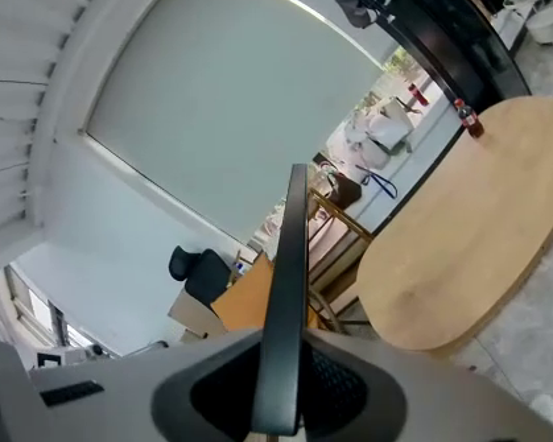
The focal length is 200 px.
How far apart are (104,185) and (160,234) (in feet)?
1.999

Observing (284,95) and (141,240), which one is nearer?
(284,95)

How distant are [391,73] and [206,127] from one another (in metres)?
1.410

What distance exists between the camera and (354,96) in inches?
48.56

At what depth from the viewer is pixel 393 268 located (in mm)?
584

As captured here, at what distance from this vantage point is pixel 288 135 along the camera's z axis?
1.353 m

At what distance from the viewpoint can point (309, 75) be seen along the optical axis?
120.1cm

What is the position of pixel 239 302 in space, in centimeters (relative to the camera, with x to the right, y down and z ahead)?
(-16.0, 34.8, 80.7)

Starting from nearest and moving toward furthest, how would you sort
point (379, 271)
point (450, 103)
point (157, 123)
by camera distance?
point (379, 271) → point (450, 103) → point (157, 123)

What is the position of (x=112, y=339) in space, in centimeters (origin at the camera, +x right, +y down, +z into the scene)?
(-214.8, 149.8, 193.4)

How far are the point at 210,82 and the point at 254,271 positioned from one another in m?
1.314

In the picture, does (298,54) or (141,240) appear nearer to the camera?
(298,54)

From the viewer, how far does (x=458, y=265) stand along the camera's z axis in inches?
15.29

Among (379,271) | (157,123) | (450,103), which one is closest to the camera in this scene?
(379,271)

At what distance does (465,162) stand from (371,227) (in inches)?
33.47

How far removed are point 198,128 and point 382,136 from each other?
1.244 meters

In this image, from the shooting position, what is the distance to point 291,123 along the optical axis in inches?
52.12

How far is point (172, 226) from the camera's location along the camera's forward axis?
1.388 metres

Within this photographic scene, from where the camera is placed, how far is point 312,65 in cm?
117.3

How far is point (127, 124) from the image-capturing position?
1.328m

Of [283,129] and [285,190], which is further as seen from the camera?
[285,190]

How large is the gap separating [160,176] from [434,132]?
2047 millimetres

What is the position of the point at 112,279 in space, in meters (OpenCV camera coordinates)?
(-1.592, 0.539, 1.593)
